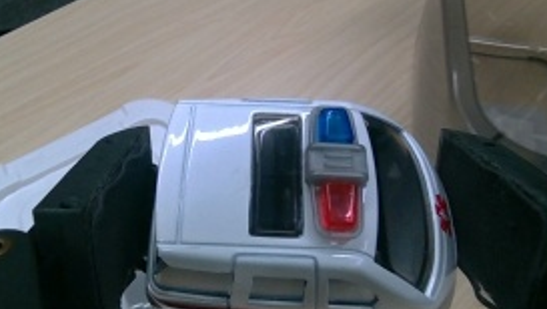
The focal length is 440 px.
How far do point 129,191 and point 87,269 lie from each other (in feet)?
0.057

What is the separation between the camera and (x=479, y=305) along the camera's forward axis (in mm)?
263

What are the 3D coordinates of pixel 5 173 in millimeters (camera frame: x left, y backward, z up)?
(187, -295, -13)

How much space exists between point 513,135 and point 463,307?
5.45 inches

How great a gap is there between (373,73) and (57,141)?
25.3 cm

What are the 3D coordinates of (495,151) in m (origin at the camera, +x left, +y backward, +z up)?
(-0.044, -0.088, 0.001)

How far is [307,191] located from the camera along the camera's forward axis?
3.09 inches

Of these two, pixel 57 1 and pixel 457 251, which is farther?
pixel 57 1

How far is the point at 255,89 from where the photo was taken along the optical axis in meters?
0.351

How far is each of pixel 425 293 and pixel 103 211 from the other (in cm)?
5.7

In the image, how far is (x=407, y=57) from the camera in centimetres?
37.0

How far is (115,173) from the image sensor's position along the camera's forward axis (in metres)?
0.077

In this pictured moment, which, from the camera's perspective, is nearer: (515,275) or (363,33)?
(515,275)

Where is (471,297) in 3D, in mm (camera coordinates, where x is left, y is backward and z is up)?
(-117, -265, -85)

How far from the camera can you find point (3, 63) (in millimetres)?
368

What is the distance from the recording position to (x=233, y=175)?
3.16 inches

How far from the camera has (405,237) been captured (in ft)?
0.264

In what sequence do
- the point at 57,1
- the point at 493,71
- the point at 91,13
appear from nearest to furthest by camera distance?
the point at 493,71, the point at 91,13, the point at 57,1

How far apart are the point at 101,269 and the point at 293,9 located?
1.218ft

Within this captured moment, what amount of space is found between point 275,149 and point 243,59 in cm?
29.8

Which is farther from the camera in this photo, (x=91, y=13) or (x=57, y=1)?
(x=57, y=1)

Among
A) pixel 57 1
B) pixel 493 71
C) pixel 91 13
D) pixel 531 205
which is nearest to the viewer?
pixel 531 205

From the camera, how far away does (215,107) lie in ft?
0.290
